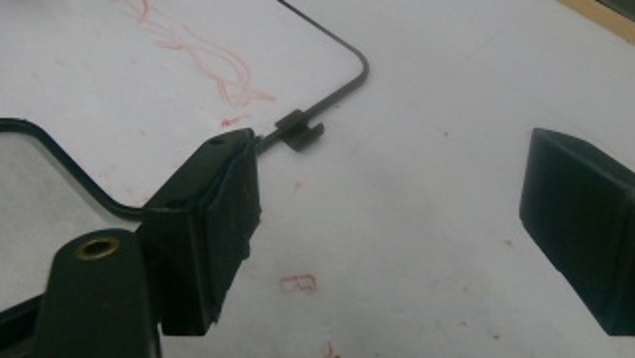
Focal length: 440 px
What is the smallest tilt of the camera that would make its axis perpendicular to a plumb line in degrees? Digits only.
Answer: 53
